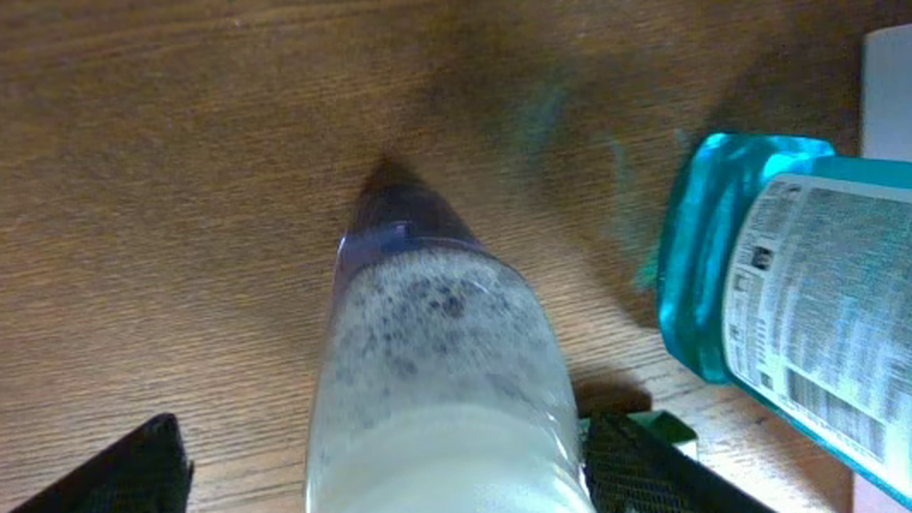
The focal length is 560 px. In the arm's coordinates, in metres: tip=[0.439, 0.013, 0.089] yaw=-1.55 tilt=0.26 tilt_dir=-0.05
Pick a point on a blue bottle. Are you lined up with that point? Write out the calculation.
Blue bottle: at (799, 258)
Where the gripper would land: (385, 285)
Offset right in the picture ≈ 0.098 m
Offset up in the picture ≈ 0.024 m
Picture right, in the arm's axes = (cos(yaw), sin(yaw)) = (cos(-1.55), sin(-1.55)) = (0.021, -1.000)
Picture up, in the arm's axes = (-sin(yaw), cos(yaw)) = (1.000, 0.021)
Move = offset right * picture right + offset up * picture up = 0.098 * (0.021, -1.000) + 0.024 * (1.000, 0.021) = (0.026, -0.097) m
Target = tip + move = (0.439, 0.013) + (0.026, -0.097) = (0.465, -0.084) m
Length of the move = sqrt(0.026^2 + (-0.097)^2) = 0.100 m
Lined up (within 0.02 m)? 0.100 >= 0.02, so no
